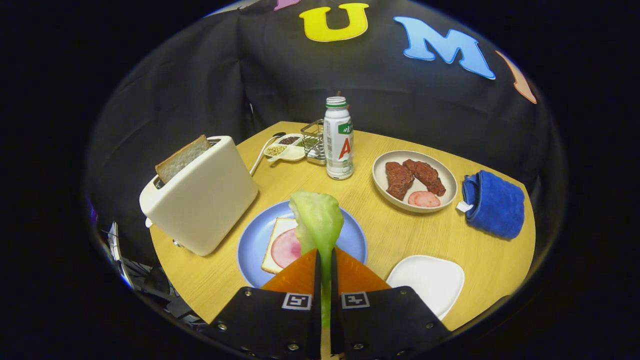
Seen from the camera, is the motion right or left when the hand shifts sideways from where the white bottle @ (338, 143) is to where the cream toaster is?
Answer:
left
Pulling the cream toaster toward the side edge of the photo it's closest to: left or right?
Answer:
left
